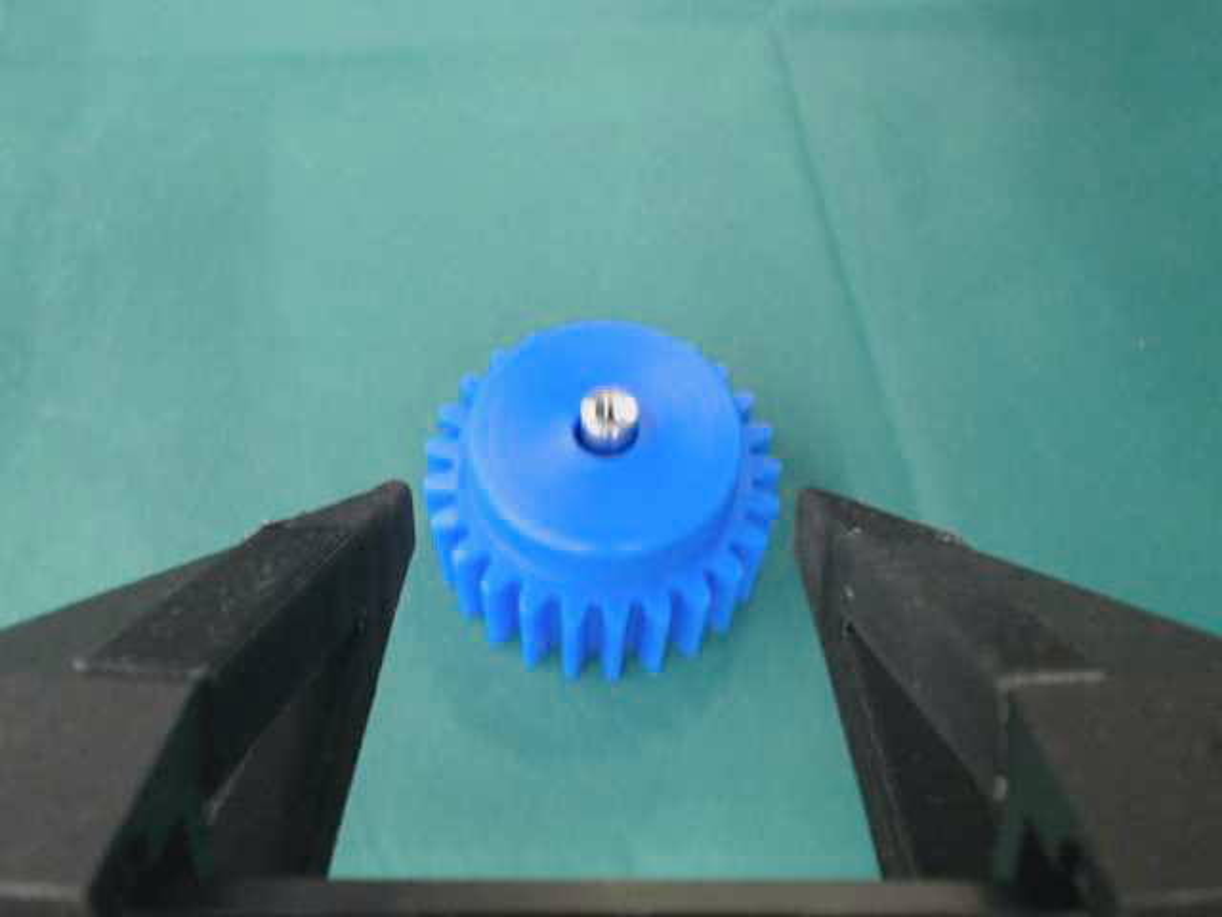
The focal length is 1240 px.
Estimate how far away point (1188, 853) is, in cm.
7.9
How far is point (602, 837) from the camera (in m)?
0.26
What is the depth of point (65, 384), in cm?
31.3
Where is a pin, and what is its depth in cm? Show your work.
Pixel: (610, 415)
Edge pixels: (608, 388), (608, 453)
Apparent size = 453 - 388 = 65 px
True size ≈ 1.4 cm
Depth = focal length · true size / apparent size = 1240 · 1.4 / 65 = 26.7 cm
